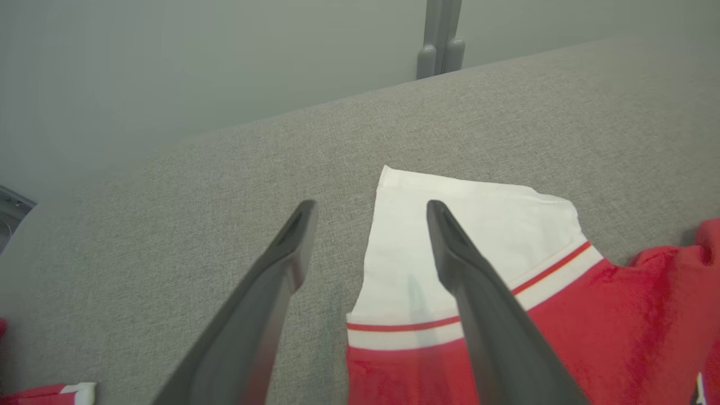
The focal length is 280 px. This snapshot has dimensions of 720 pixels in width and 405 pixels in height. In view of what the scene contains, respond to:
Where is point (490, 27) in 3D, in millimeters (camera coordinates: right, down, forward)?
(277, -353, 567)

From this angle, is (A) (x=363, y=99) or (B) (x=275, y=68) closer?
(A) (x=363, y=99)

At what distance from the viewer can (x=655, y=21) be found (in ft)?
2.121

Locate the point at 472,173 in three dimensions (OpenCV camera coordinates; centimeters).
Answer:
(9.3, -1.7, 22.5)

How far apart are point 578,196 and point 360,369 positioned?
19.9 cm

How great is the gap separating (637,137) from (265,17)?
518 millimetres

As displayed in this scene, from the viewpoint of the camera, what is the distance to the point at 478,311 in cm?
6.7

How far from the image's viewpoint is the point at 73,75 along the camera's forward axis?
0.432 m

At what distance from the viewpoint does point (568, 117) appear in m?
0.254

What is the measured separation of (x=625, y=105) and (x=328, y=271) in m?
0.324

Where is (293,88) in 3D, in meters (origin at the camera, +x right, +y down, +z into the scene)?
(-0.135, -0.219, 0.565)

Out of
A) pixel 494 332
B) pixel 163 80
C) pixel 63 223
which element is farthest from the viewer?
pixel 163 80

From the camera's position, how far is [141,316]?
186 mm

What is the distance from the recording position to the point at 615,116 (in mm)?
250

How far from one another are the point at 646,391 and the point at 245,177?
0.299 meters

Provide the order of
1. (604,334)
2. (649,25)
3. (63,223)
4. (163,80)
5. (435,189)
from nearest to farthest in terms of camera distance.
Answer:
(604,334), (435,189), (63,223), (163,80), (649,25)

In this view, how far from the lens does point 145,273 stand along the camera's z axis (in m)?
0.204

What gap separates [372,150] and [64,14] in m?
0.507

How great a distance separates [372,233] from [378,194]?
0.111 ft

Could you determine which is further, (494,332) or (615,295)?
(615,295)

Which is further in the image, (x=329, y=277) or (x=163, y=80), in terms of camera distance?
(x=163, y=80)

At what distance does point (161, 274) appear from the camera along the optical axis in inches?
7.94

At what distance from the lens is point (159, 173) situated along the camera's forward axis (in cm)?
26.9
